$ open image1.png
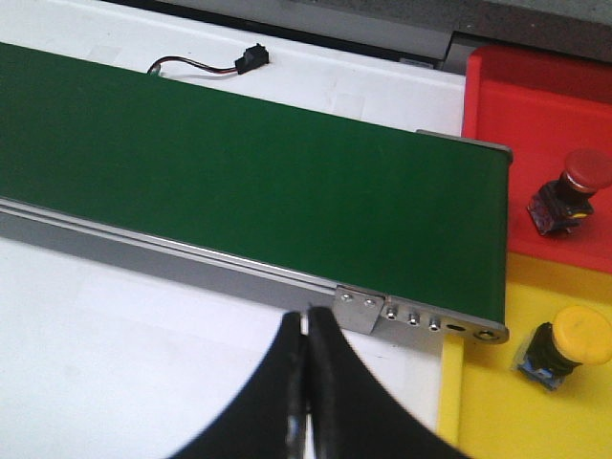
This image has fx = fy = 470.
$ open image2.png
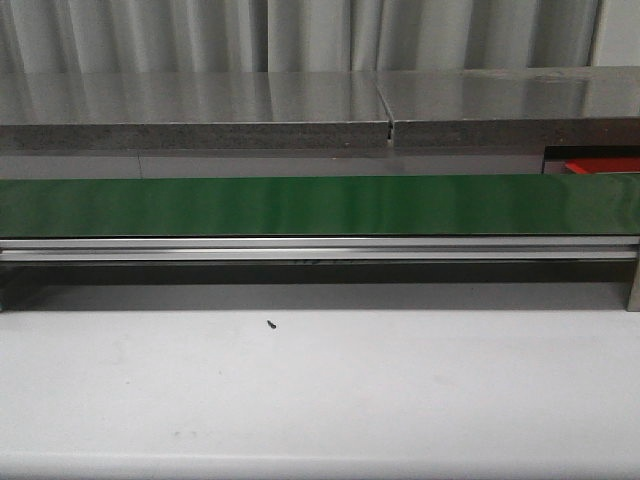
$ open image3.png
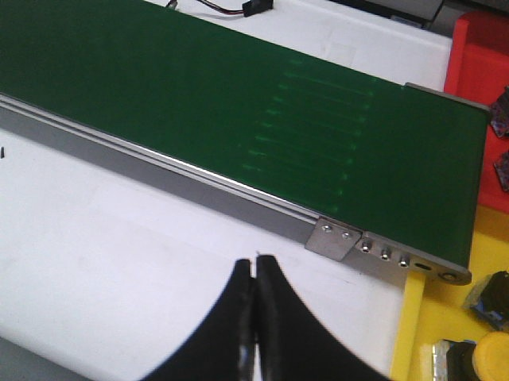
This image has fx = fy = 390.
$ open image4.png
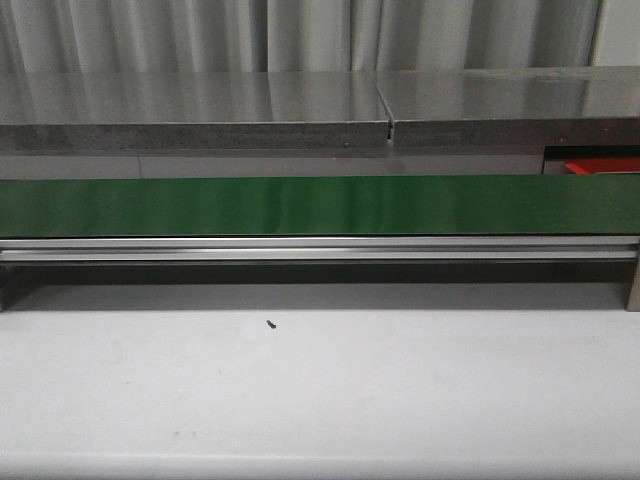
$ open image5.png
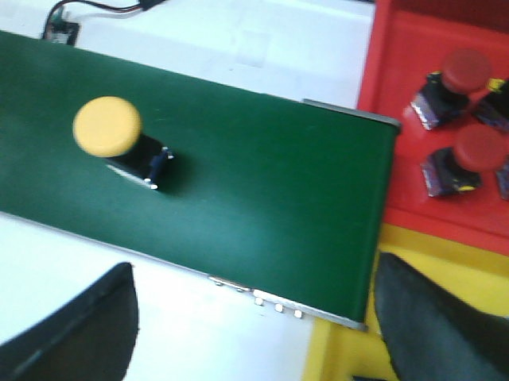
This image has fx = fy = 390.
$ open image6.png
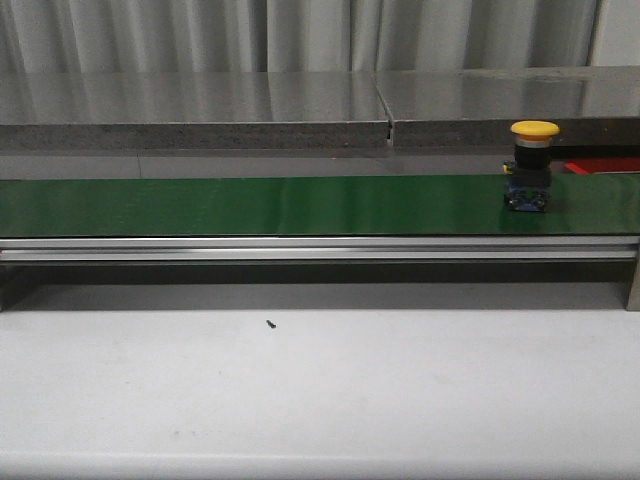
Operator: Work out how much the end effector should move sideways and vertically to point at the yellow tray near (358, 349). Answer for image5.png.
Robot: right by 84 millimetres, down by 173 millimetres
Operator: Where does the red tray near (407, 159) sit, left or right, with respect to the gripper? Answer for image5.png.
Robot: right
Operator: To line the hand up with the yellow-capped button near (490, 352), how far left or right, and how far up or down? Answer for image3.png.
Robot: right by 145 millimetres, down by 116 millimetres
